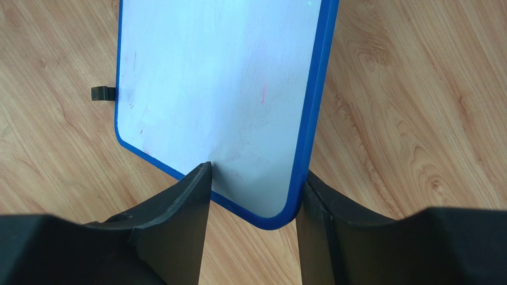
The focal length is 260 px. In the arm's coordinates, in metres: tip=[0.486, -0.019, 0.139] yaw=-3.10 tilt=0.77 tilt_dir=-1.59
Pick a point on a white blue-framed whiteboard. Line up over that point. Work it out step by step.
White blue-framed whiteboard: pixel (222, 59)
Going straight down, the gripper lands at: (249, 171)
Error right in the picture ≈ -0.013 m
Error up in the picture ≈ 0.063 m
Picture right, in the arm's axes = (cos(yaw), sin(yaw)) = (cos(-3.10), sin(-3.10)) = (-0.999, -0.042)
Picture up, in the arm's axes = (-sin(yaw), cos(yaw)) = (0.042, -0.999)
Move = error right × picture right + error up × picture up = -0.013 × (-0.999, -0.042) + 0.063 × (0.042, -0.999) = (0.016, -0.062) m
New position = tip + move = (0.486, -0.019) + (0.016, -0.062) = (0.502, -0.081) m
Distance to move = √(0.016² + (-0.062)²) = 0.064 m
Lined up to begin with (within 0.02 m)? 0.064 ≥ 0.02, so no
